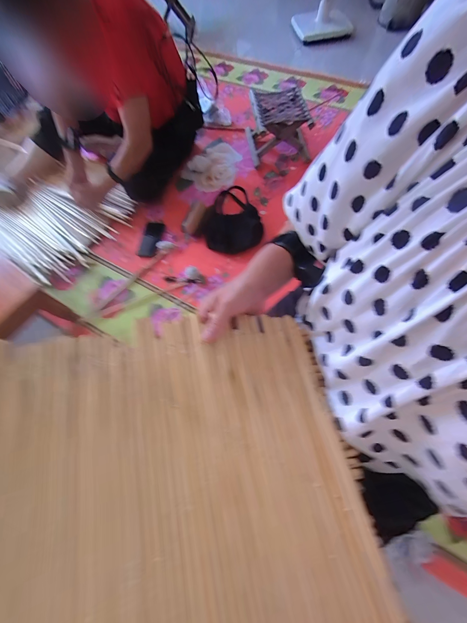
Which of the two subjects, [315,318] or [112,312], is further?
[112,312]

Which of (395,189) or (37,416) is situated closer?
(395,189)

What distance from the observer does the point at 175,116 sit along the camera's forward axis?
36.30 inches

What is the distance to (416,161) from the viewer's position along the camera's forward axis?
179mm

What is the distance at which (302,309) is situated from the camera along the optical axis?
370mm

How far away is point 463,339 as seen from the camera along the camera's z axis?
165mm

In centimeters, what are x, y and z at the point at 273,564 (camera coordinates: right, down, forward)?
(3.6, 23.2, 22.4)

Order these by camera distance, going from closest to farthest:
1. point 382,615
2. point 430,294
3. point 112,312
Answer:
point 430,294, point 382,615, point 112,312

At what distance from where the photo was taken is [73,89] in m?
0.989

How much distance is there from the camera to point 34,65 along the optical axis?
2.763 ft

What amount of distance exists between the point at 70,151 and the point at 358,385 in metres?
1.168

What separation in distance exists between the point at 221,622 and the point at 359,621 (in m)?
0.126

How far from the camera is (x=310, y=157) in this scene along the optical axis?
1107mm

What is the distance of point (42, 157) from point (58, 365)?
1.205 metres

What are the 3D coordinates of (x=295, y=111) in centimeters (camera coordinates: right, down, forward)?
(24.9, -80.7, 98.1)

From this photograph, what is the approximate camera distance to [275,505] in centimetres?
24.5

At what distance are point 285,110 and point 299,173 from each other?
238 mm

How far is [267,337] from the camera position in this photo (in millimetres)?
328

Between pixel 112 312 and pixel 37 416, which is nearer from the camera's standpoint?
pixel 37 416

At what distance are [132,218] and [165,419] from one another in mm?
938

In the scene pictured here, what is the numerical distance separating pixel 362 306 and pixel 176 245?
826 mm

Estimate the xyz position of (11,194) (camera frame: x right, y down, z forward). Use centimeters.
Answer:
(-88.7, -46.6, 97.4)

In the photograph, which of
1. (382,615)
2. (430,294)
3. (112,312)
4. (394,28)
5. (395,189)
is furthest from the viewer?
(394,28)
